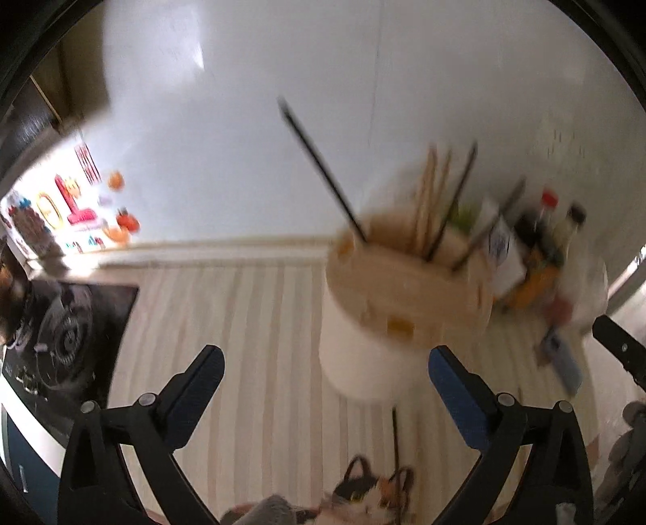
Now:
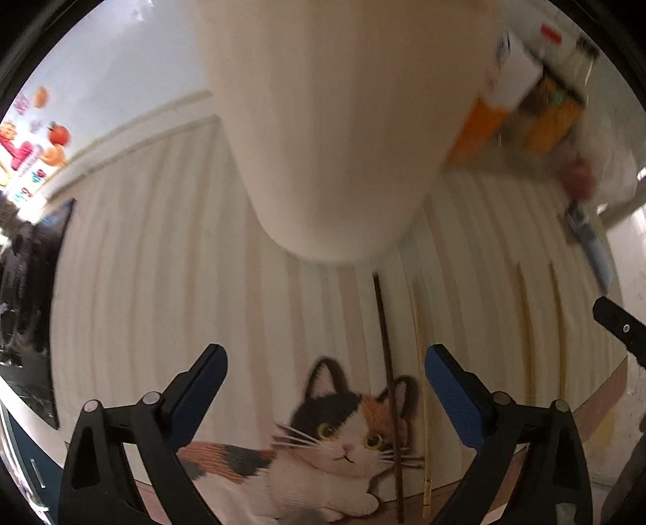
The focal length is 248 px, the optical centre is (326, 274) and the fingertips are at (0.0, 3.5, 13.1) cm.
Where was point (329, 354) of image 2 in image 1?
[361, 453]
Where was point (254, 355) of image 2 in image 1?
[314, 452]
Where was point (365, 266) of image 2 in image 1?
[388, 405]
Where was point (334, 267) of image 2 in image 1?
[369, 405]
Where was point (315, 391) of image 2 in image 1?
[351, 474]
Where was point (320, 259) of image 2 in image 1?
[361, 401]
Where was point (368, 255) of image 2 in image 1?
[391, 399]
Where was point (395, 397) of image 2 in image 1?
[399, 479]
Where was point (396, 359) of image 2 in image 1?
[401, 457]
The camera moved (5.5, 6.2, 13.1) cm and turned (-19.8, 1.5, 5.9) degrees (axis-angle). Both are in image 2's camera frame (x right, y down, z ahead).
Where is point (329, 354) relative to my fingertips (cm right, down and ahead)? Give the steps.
Same point in image 1: (361, 453)
Lens distortion: too large to triangulate
Estimated depth ≈ 18.9 cm
Right of the camera ≈ 0.2 cm
Down from the camera ≈ 6.3 cm
From the fingertips = (right, down, depth) - fingertips = (0.2, 6.3, 18.9) - (0.0, 3.5, 13.1) = (0.2, 2.8, 5.8) cm
Would closing now pinch that exact spot? no
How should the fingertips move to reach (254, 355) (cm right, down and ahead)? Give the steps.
Same point in image 1: (314, 452)
Lens distortion: too large to triangulate
Estimated depth ≈ 18.8 cm
Right of the camera ≈ -5.8 cm
Down from the camera ≈ 6.6 cm
From the fingertips = (right, down, depth) - fingertips = (-5.8, 6.6, 18.8) - (0.0, 3.5, 13.1) = (-5.8, 3.1, 5.7) cm
Would closing now pinch that exact spot? no
